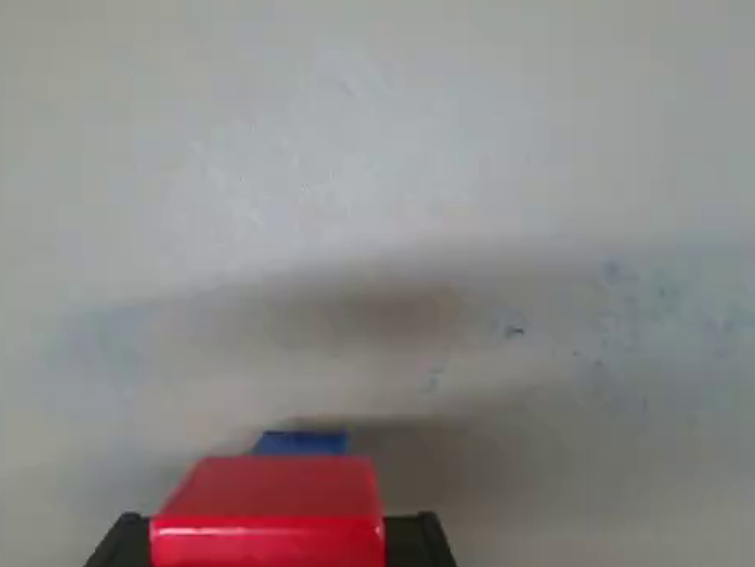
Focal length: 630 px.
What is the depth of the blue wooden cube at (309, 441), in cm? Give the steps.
Physical size ≈ 3.2 cm
Edge pixels: (257, 441), (347, 441)
Apparent size = 347 − 257 = 90 px
Distance = focal length × physical size / apparent size = 630 × 3.2 / 90 = 22.4 cm
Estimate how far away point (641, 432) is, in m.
0.225
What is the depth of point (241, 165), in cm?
22.2
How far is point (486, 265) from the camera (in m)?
0.221
